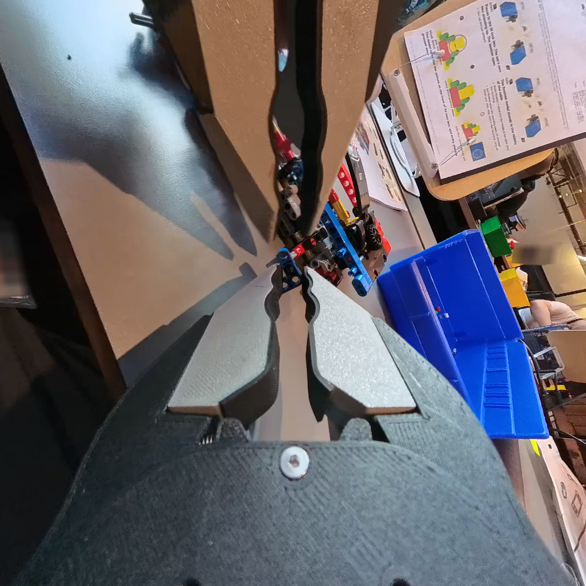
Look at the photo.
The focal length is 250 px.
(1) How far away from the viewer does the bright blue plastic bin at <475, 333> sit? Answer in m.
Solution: 0.477 m.
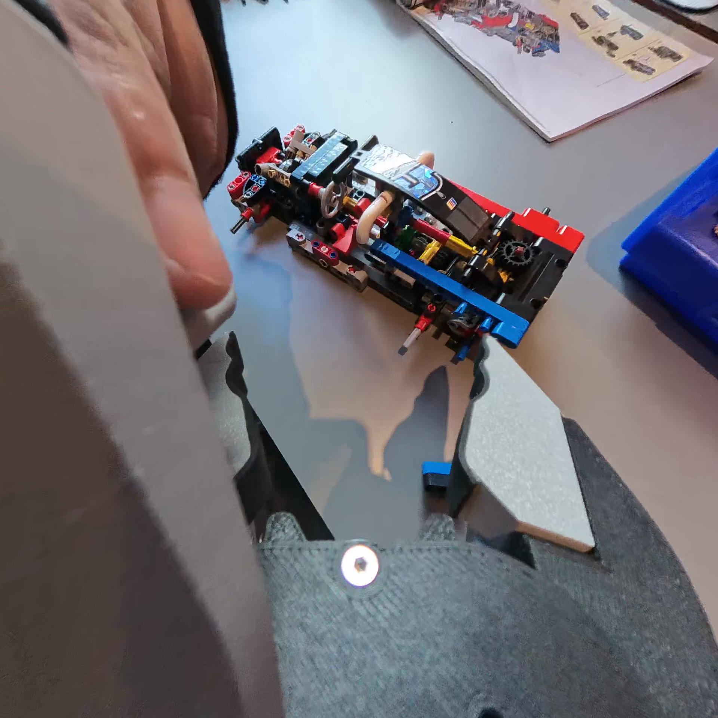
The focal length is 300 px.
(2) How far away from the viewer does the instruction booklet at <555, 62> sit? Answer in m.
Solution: 0.304 m.
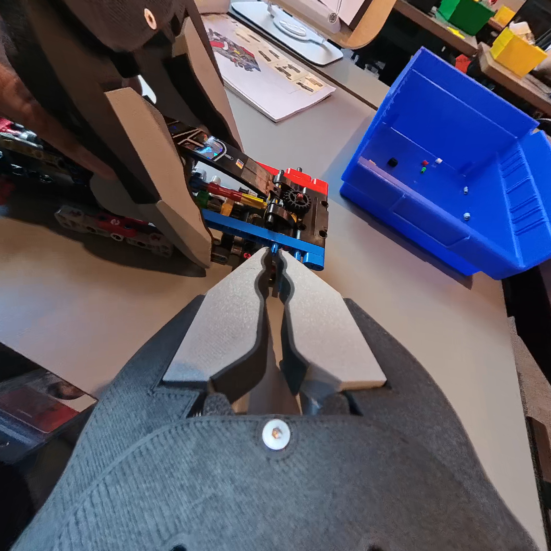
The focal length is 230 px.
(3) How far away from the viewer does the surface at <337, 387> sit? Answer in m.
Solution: 0.063 m.
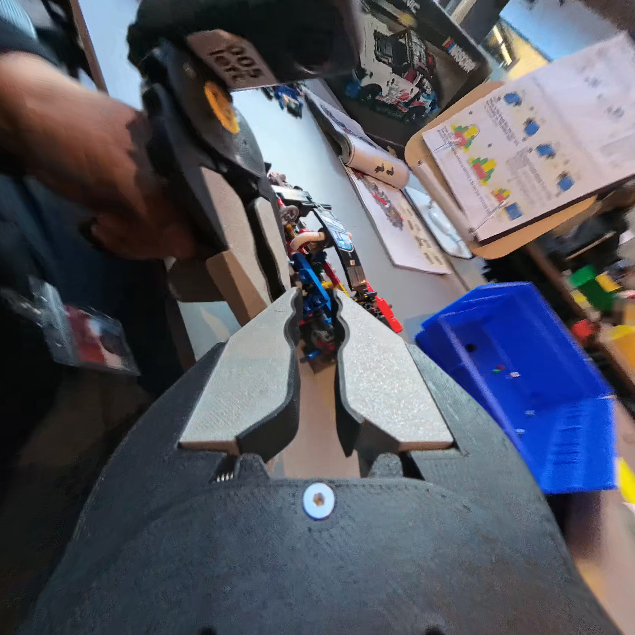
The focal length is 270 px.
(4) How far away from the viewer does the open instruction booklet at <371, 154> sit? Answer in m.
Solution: 0.535 m.
